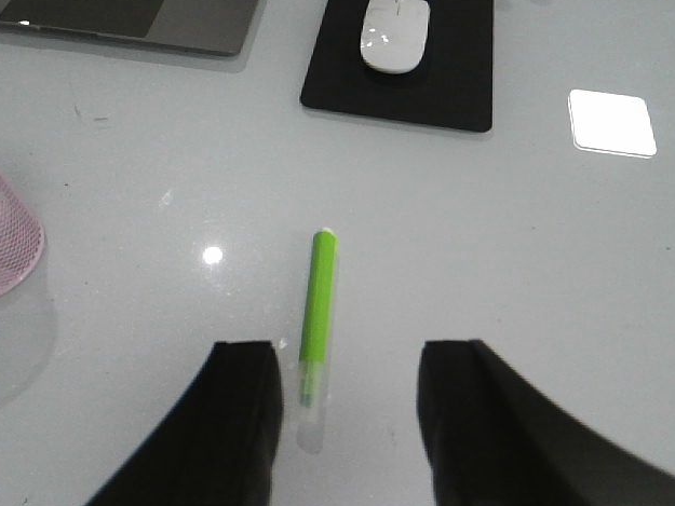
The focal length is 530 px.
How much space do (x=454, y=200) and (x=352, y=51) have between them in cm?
18.4

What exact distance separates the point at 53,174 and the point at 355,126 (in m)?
0.237

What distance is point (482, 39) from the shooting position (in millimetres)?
509

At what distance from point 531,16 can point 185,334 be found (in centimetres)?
45.6

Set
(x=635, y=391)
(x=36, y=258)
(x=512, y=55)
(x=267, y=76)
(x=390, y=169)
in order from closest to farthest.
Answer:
(x=635, y=391), (x=36, y=258), (x=390, y=169), (x=267, y=76), (x=512, y=55)

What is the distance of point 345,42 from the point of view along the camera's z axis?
0.495m

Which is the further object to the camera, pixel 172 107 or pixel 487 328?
pixel 172 107

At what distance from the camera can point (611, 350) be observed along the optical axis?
0.348 meters

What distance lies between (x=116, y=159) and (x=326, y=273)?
0.194m

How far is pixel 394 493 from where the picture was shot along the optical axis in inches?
11.72

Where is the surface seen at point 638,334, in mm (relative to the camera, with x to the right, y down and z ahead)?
(198, 54, 355)

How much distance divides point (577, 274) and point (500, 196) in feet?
0.262

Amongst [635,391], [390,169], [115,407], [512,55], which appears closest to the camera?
[115,407]

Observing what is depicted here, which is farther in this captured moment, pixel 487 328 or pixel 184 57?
pixel 184 57

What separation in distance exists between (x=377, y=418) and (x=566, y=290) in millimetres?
161

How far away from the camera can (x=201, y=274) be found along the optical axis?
0.362 meters

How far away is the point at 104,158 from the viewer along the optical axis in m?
0.411

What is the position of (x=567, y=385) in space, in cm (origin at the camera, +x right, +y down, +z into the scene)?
(14.2, 8.2, 33.4)

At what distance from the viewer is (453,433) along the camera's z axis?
86 millimetres

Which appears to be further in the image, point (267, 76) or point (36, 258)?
point (267, 76)

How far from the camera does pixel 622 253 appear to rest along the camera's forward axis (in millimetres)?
388

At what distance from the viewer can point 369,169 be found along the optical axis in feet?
1.374

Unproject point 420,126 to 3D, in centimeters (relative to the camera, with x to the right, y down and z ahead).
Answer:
(7.0, -10.7, 44.7)
